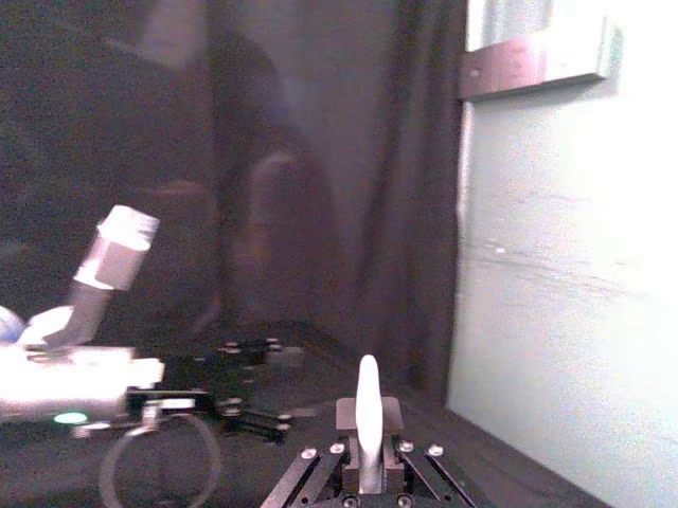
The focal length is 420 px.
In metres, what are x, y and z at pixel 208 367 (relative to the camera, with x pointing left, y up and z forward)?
(0.116, -0.101, 0.370)

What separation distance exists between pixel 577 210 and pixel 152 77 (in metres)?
0.759

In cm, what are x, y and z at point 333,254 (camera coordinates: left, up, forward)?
(1.1, 0.1, 88.6)

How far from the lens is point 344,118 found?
830mm

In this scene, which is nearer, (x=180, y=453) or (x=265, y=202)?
(x=180, y=453)

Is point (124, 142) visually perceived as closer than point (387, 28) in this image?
Yes

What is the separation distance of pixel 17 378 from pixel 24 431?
0.251 meters

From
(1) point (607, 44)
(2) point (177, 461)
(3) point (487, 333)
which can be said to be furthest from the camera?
(3) point (487, 333)

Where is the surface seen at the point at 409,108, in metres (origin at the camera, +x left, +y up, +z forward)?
(-0.145, 0.299, 0.848)

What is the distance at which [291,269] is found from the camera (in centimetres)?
87.7

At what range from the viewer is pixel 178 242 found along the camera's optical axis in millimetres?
784

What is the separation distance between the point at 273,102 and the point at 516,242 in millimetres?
535

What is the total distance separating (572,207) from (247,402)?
2.064 ft

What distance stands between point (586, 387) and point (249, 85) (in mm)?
798

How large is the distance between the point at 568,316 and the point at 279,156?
0.604 m

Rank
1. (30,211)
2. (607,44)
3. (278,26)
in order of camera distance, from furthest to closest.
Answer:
1. (278,26)
2. (30,211)
3. (607,44)

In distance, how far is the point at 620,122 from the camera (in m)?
0.640

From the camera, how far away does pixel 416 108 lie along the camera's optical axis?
2.786 ft

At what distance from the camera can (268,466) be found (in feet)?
1.421

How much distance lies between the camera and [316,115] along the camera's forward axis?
32.12 inches

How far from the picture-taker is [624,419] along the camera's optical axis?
0.654 metres

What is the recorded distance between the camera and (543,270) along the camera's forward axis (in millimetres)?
753

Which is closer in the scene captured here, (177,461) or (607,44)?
(177,461)
